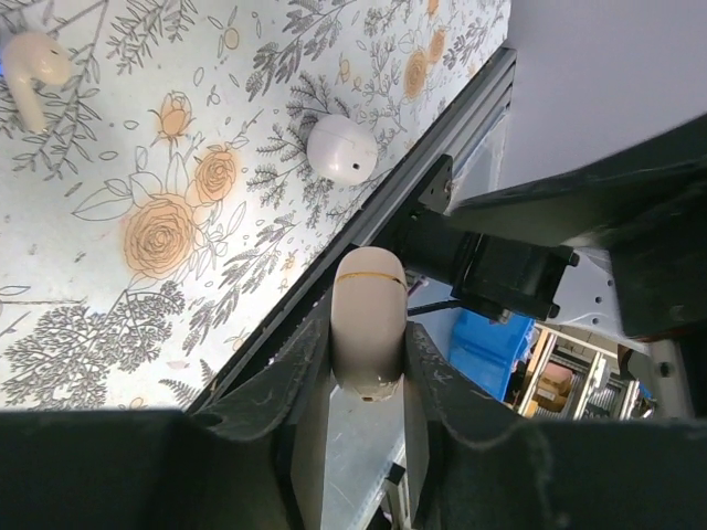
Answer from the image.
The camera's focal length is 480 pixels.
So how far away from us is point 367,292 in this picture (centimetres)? 13.3 cm
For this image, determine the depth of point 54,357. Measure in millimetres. 201 mm
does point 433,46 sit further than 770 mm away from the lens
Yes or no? no
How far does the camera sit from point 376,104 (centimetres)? 35.6 cm
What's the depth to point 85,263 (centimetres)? 19.9 cm
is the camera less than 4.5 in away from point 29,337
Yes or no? no
